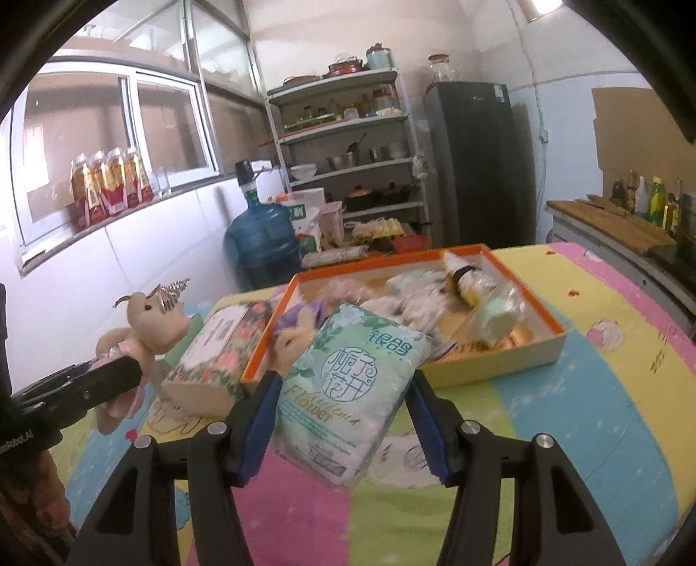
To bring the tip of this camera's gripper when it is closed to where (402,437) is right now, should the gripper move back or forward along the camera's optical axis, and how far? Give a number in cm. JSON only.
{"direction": "forward", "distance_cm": 5.2}

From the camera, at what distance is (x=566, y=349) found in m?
0.196

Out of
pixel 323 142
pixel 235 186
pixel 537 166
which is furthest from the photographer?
pixel 323 142

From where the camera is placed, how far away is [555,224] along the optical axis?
0.865 metres

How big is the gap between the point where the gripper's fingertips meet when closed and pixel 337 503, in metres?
0.101

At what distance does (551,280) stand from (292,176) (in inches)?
75.67

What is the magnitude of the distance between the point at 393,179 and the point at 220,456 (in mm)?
2317

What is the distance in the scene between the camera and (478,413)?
0.180 meters

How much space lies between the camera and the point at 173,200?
682 millimetres

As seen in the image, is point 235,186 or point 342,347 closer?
point 342,347

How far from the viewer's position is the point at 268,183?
1545 millimetres

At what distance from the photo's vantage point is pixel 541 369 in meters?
0.191

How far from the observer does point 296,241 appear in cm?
106.2

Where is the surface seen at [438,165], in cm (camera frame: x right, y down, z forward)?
(74.7, -110.3, 182.4)

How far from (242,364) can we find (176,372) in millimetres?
70

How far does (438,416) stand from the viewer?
0.084 metres

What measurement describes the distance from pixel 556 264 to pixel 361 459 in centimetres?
43.1

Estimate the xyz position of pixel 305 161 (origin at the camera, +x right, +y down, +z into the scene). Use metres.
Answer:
(-0.332, -1.205, 2.020)

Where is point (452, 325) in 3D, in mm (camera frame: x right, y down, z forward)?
(116, 23, 270)

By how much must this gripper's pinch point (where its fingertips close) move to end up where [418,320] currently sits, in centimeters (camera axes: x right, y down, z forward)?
(5.6, -2.4, 7.3)

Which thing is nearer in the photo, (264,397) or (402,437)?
(264,397)

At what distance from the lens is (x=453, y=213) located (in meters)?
1.813

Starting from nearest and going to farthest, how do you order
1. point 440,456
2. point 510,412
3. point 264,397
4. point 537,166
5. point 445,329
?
point 440,456 → point 264,397 → point 510,412 → point 445,329 → point 537,166

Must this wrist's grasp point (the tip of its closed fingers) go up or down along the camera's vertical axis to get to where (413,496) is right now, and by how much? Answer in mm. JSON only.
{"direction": "down", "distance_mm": 90}

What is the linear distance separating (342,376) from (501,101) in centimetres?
207.4

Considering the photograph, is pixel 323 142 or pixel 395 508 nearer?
pixel 395 508

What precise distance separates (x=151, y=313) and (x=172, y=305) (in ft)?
0.050
